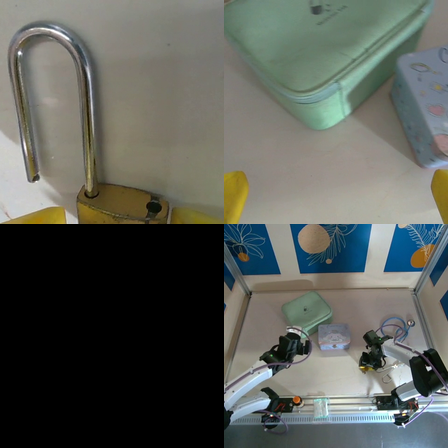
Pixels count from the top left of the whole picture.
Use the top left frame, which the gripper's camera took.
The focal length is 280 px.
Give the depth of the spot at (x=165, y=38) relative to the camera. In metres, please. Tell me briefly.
Its depth is about 0.06 m.
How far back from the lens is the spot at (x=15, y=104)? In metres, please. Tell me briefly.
Roughly 0.08 m from the viewpoint.
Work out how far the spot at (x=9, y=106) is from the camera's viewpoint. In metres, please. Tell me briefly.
Close to 0.09 m.
